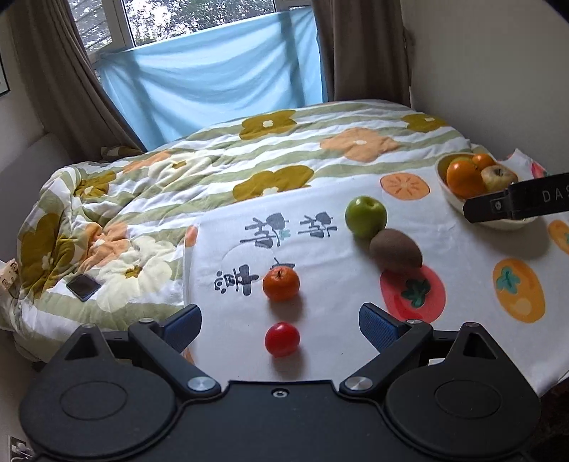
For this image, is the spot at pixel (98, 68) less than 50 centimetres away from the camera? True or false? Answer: false
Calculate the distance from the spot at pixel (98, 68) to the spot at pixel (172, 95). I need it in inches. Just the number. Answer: 21.5
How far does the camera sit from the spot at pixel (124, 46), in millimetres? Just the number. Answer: 1066
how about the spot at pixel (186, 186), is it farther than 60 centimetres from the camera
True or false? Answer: true
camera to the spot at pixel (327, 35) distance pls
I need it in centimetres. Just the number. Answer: 120.4
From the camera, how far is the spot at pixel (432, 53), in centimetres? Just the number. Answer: 100.1
